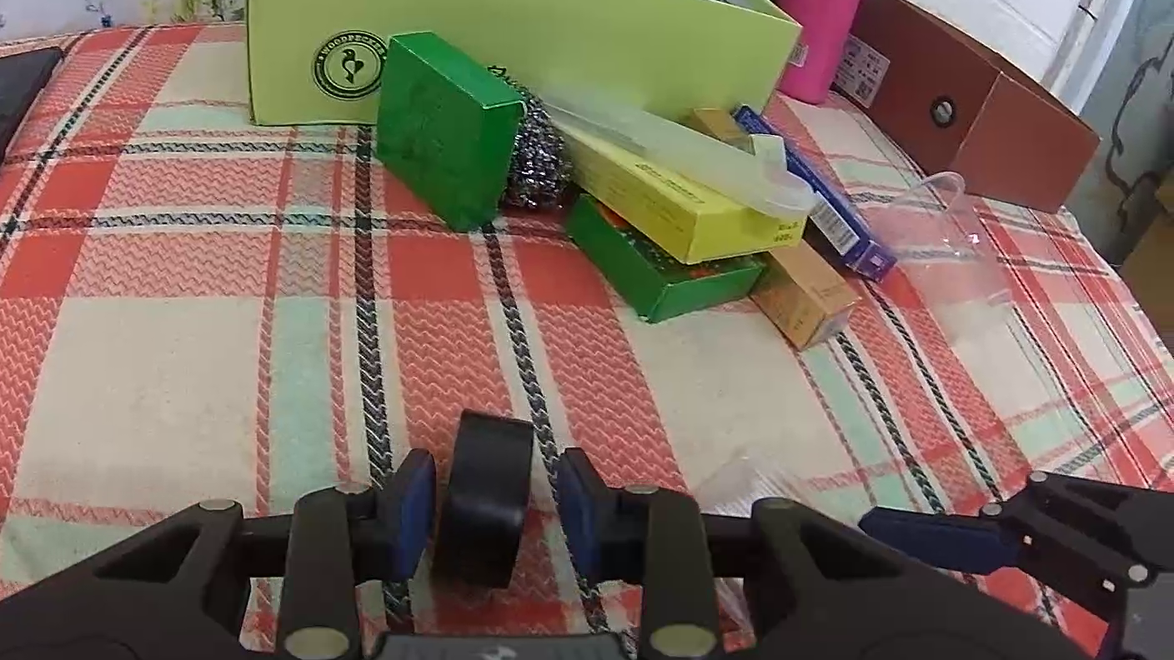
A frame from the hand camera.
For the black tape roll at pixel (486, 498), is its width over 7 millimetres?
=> Yes.
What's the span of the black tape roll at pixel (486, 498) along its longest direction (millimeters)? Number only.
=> 39
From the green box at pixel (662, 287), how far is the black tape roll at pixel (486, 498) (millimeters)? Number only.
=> 123
